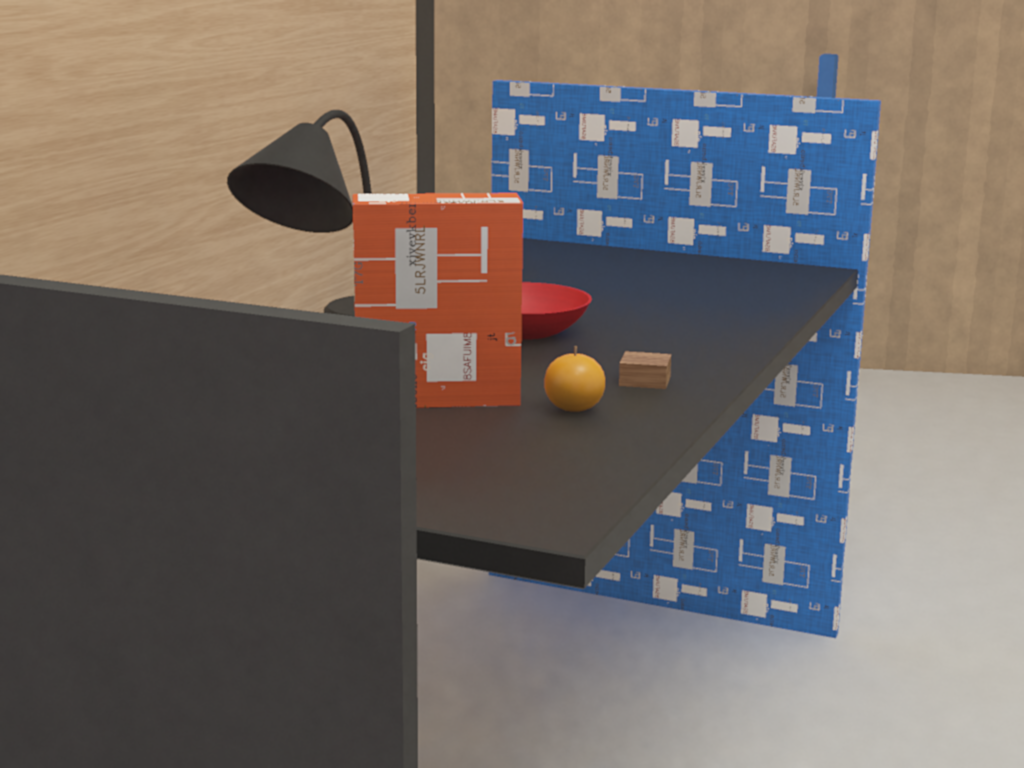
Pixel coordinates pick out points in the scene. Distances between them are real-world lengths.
Q1. The point at (453, 307) is how far from the point at (427, 274)? Tell me briefly.
A1. Approximately 4cm.

Q2. Quick one: how much further out is the point at (482, 687) than the box seen at (447, 288)? Answer in a sentence.
A2. That's about 72cm.

Q3. Tell me the distance between the point at (447, 403) and the block seen at (645, 370). Answer in a sentence.
A3. I'd say 23cm.

Q4. What is the depth value of the block seen at (645, 370)? Tell me briefly.
A4. About 170cm.

Q5. the point at (453, 307) vs the point at (346, 234), which is further away
Tell me briefly.
A5. Farther: the point at (346, 234)

Q6. How far is the point at (427, 274) from where the picture was taken? Tell me briefly.
A6. Depth: 158cm.

Q7. i need the depth for the point at (356, 309)
Tell me briefly.
A7. Roughly 159cm from the viewpoint.

